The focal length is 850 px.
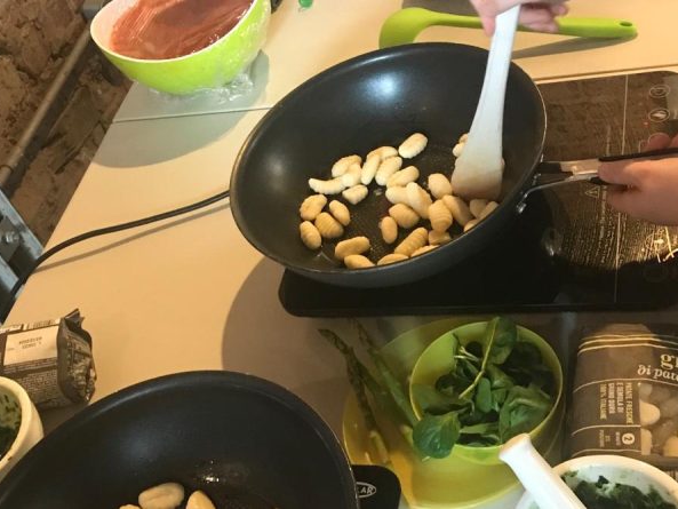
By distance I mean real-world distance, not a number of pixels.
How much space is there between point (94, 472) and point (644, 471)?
0.42 m

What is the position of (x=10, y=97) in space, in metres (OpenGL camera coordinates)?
(-0.53, 0.25, -1.36)

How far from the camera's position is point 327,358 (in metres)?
0.76

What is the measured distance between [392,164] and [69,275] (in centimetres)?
39

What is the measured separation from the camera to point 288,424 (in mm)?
638

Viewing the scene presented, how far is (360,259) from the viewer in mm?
771

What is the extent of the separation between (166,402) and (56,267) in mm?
369

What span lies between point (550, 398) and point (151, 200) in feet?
1.84

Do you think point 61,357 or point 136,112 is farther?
point 136,112

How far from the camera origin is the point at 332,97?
0.89m

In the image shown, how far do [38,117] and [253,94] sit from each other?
0.49 metres

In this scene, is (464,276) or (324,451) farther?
(464,276)

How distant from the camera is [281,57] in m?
1.11

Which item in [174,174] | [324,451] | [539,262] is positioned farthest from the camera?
[174,174]

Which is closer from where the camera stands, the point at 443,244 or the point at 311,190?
the point at 443,244

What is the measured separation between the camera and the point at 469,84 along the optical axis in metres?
0.86

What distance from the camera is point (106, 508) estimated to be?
0.68 metres

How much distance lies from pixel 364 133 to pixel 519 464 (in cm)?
48

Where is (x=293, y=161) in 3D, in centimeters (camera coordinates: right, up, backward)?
(-5, 10, -88)

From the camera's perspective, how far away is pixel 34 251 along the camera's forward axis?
4.29ft

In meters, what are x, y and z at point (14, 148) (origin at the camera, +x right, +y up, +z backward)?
(-0.52, 0.17, -1.36)

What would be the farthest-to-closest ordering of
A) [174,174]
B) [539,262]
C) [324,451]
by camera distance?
[174,174] → [539,262] → [324,451]

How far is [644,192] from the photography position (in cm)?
67
